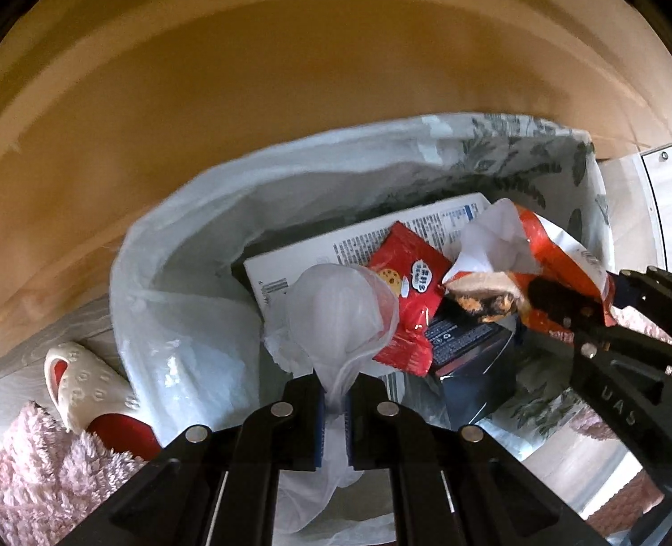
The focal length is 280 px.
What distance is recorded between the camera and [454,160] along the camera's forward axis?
4.24 inches

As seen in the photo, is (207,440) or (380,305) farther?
(380,305)

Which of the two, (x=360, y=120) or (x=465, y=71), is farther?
(x=360, y=120)

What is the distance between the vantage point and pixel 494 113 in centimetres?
9.3

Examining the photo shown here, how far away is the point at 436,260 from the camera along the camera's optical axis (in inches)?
6.75

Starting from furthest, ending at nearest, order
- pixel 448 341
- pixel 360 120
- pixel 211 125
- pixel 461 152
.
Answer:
pixel 448 341 > pixel 461 152 > pixel 360 120 > pixel 211 125

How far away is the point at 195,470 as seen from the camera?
4.9cm

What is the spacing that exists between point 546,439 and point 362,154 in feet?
0.628

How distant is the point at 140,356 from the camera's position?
7.0 centimetres

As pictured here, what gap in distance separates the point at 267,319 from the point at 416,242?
0.106 m

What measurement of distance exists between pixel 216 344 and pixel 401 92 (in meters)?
0.116

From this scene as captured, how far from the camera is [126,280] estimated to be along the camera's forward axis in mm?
67

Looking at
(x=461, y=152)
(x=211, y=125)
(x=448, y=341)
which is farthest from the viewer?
(x=448, y=341)

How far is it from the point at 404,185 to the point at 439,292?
7.3cm

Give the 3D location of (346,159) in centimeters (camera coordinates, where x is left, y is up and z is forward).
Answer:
(-0.4, 3.8, 8.7)

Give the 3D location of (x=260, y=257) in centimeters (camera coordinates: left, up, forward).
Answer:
(4.7, 1.0, 16.7)

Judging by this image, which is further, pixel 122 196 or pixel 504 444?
pixel 504 444

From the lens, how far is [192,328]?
9.4cm

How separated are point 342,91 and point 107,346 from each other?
1.173 feet

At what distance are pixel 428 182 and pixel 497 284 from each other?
7.2 cm

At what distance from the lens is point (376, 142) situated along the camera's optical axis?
8.6cm

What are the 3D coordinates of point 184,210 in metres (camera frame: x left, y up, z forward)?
(0.045, 0.019, 0.072)

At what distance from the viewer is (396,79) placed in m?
0.063
